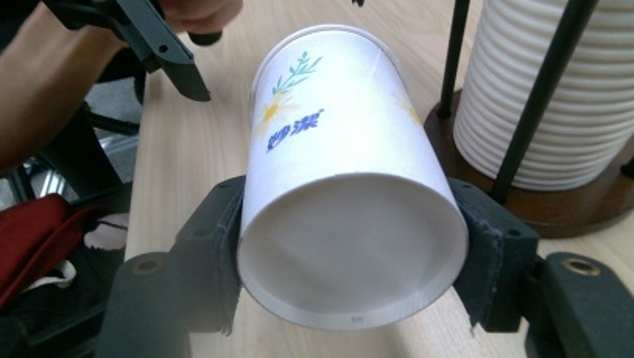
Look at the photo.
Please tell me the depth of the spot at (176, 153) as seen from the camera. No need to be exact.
approximately 23 cm
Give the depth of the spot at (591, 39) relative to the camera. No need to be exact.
approximately 11 cm
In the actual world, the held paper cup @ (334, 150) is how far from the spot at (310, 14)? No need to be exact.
approximately 31 cm
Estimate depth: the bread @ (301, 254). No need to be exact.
I don't see any bread in this image.
